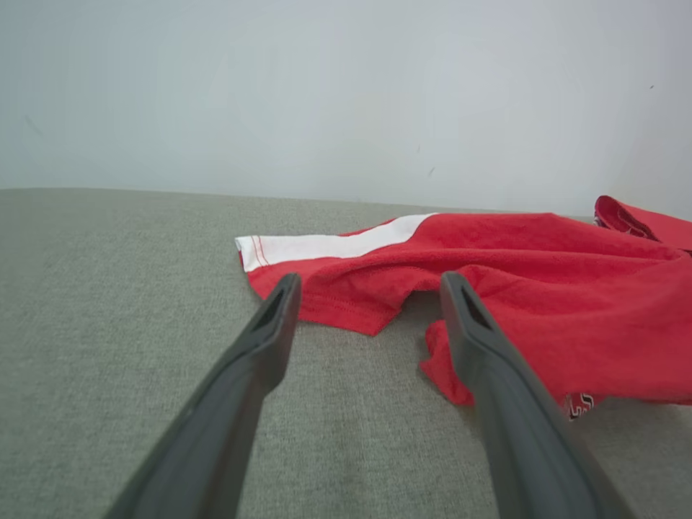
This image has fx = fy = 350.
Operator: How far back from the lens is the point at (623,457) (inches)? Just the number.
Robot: 7.2
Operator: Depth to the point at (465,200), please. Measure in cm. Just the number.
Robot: 63.3
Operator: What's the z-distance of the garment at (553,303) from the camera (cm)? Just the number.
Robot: 18.7
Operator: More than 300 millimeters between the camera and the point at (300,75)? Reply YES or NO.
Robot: YES
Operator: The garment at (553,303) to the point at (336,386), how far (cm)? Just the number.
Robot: 12.8
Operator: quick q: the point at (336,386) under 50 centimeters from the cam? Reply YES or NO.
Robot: YES
